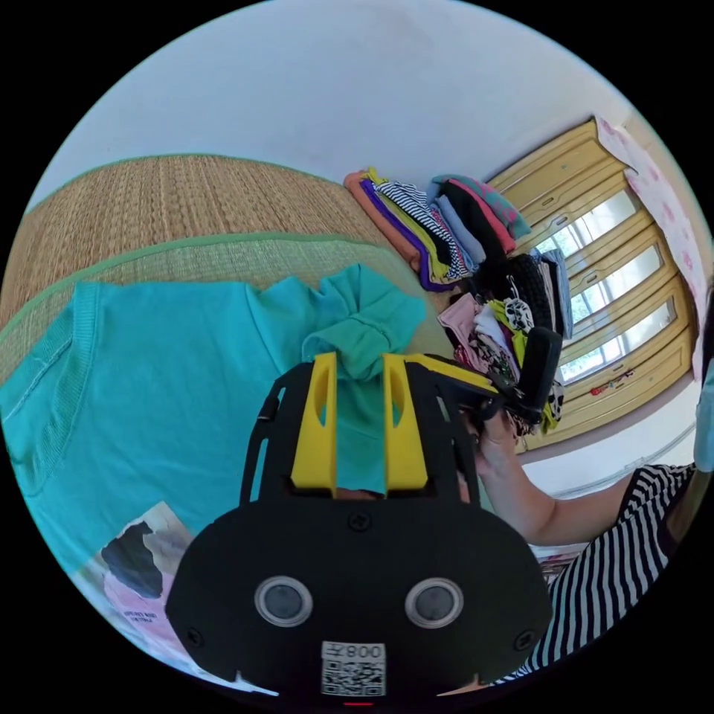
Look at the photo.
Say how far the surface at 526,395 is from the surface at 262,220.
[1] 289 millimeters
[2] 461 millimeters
[2] 461 millimeters
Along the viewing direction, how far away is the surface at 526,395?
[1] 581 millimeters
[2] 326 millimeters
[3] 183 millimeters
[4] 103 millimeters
[3] 183 millimeters
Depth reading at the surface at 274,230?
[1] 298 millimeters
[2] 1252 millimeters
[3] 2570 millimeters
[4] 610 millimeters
[1] 298 millimeters
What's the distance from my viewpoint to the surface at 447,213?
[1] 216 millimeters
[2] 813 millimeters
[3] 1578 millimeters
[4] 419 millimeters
[2] 813 millimeters
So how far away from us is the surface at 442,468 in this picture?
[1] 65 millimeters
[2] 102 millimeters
[1] 65 millimeters
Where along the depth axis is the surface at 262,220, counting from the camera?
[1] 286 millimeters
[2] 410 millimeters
[1] 286 millimeters
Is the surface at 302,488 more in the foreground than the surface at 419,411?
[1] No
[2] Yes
[2] Yes
